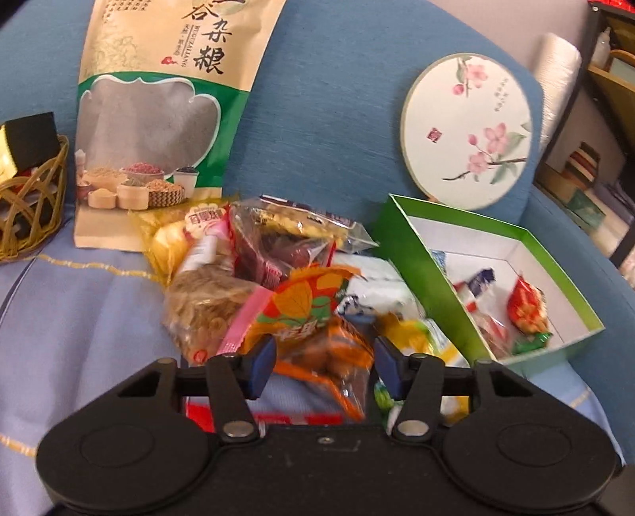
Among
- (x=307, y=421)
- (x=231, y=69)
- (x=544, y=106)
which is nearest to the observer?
(x=307, y=421)

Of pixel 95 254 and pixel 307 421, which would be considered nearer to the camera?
pixel 307 421

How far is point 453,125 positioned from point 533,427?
31.9 cm

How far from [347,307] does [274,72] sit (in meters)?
0.226

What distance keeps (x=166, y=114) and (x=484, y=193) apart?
1.200 feet

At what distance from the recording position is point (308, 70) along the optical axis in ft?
0.786

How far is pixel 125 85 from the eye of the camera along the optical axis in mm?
150

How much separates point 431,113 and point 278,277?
24.3cm

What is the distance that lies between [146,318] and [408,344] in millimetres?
174

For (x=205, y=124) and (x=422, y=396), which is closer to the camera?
(x=422, y=396)

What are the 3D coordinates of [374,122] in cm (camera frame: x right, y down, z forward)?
(5.1, -15.6, 27.9)

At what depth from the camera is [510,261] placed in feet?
1.379

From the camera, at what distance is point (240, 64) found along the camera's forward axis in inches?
7.53

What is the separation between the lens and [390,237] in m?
0.294

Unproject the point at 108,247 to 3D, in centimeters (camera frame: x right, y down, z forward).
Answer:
(-18.4, -2.1, 20.1)

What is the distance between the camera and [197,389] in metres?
0.085

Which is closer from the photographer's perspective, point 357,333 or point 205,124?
point 357,333

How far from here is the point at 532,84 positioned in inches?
12.32

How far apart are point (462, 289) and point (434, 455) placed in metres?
0.263

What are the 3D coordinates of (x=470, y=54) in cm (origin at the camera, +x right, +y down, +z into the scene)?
(15.8, -23.9, 23.0)

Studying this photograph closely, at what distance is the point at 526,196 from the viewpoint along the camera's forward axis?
381 mm

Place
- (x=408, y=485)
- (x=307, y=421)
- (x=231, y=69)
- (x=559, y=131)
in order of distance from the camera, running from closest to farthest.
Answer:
(x=408, y=485)
(x=307, y=421)
(x=231, y=69)
(x=559, y=131)

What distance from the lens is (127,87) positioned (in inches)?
5.96
